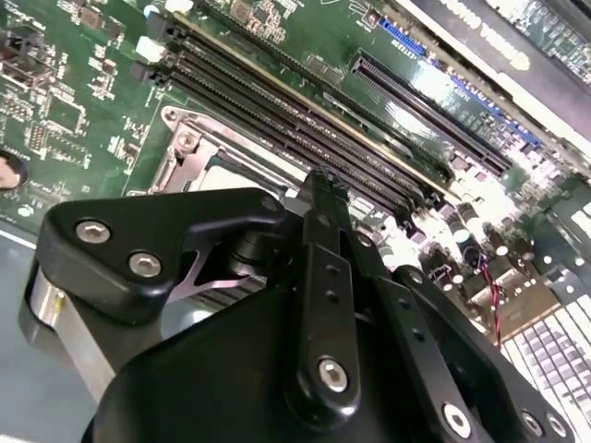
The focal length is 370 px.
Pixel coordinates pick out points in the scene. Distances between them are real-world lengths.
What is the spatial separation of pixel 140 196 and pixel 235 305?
35 mm

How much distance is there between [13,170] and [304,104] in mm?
156

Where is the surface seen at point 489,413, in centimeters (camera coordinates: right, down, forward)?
(4.4, 4.3, 8.1)

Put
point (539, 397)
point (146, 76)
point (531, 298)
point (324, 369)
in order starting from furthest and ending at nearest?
point (531, 298) → point (146, 76) → point (539, 397) → point (324, 369)

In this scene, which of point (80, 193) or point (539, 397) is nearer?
point (539, 397)

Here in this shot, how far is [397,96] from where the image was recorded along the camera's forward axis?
0.153m

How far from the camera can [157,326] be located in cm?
7.4

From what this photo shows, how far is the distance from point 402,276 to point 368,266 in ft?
0.045

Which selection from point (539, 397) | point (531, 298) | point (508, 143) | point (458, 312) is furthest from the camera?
point (531, 298)

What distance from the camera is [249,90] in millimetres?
163

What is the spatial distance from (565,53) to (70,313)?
0.632ft

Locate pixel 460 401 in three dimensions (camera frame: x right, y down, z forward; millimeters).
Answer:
(31, 34, 69)

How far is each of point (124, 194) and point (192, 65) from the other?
0.086m

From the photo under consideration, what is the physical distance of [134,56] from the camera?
0.525 ft

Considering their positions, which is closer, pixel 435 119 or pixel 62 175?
pixel 435 119

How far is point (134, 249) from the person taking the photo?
0.239ft

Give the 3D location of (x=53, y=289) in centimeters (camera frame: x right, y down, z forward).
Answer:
(-4.8, 1.4, 7.2)

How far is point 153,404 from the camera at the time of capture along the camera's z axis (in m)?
0.052

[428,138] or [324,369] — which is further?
[428,138]

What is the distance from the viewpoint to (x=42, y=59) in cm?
16.3

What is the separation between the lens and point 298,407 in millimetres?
60

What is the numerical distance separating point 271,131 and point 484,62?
3.97 inches

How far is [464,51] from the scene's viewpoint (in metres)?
0.088
